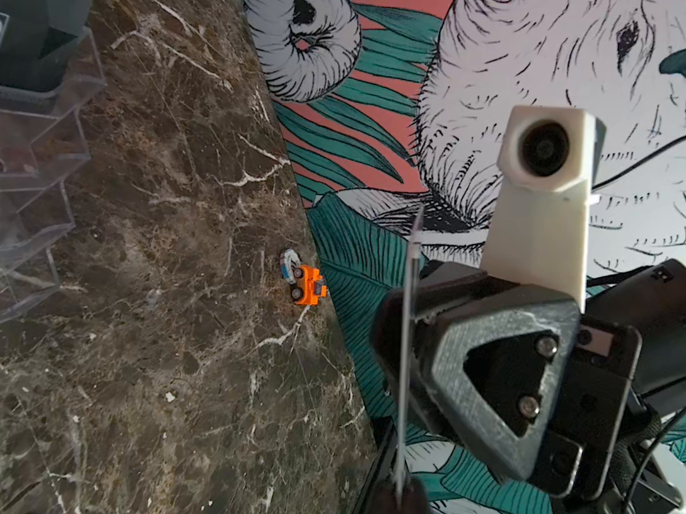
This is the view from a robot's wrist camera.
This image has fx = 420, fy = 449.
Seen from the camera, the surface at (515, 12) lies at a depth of 0.562 m.
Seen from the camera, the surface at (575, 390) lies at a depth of 0.163 m.
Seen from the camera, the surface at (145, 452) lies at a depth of 0.289 m.
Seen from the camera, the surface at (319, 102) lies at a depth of 0.672 m.
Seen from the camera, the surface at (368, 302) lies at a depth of 0.685 m.
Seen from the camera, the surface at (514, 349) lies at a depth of 0.151 m.
